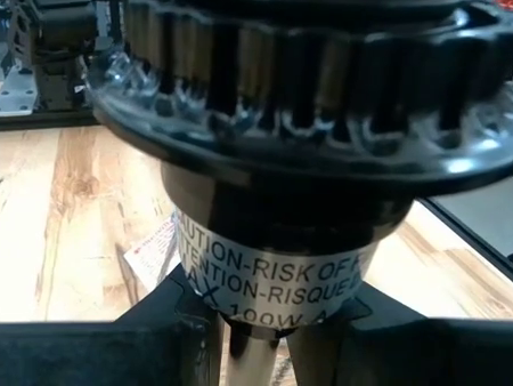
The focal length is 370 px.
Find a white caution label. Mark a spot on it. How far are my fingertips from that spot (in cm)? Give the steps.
Where the fingertips would meet: at (257, 247), depth: about 11.0 cm
White caution label: at (277, 290), depth: about 5.7 cm
Forward = object depth - fingertip depth = 5.7 - 11.0 = -5.3 cm
Right of the fingertips: about -0.2 cm
Down from the fingertips: about -0.2 cm
Distance = sqrt(forward^2 + right^2 + down^2) = sqrt((-5.3)^2 + (-0.2)^2 + (-0.2)^2) = 5.3 cm
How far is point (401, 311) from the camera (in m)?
0.061
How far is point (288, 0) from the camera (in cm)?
4.3
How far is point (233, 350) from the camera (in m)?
0.075
